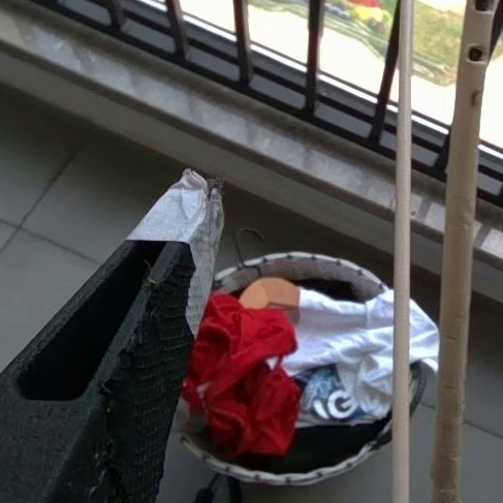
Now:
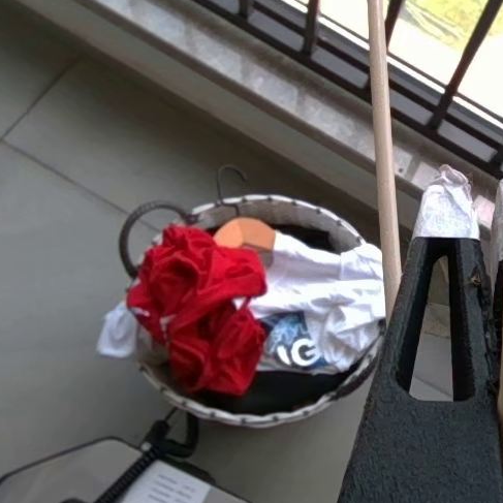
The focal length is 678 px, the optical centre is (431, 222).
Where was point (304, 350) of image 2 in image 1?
[340, 402]
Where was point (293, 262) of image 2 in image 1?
[320, 316]
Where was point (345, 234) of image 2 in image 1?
[367, 283]
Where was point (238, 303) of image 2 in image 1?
[271, 363]
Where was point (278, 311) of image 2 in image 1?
[310, 366]
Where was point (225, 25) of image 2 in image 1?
[228, 92]
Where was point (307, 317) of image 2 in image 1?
[339, 369]
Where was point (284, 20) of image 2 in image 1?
[285, 81]
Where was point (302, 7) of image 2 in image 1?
[301, 67]
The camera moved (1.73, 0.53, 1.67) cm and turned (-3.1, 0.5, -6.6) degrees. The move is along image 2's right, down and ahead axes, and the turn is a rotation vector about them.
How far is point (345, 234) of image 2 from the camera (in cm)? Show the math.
Match in image 1: (367, 283)
Lens distortion: small
With the camera's turn undone = (367, 283) rotated by (3.1, -0.5, 6.6) degrees = (357, 238)
Shift in x = 357 − 345 = 12 px
Pixels from centre = 357 − 431 = -74 px
Depth = (focal length × move right − pixels from centre × move ahead) ÷ shift = (678 × 1.73 − (-74) × 1.67) ÷ 12 = (1172.94 − (-123.58)) ÷ 12 = 1296.52 ÷ 12 = 108.0 cm
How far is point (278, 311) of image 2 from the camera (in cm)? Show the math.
Match in image 1: (310, 366)
Lens distortion: small
With the camera's turn undone = (310, 366) rotated by (3.1, -0.5, 6.6) degrees = (292, 313)
Shift in x = 292 − 278 = 14 px
Pixels from centre = 292 − 431 = -139 px
Depth = (focal length × move right − pixels from centre × move ahead) ÷ shift = (678 × 1.73 − (-139) × 1.67) ÷ 14 = (1172.94 − (-232.13)) ÷ 14 = 1405.07 ÷ 14 = 100.4 cm
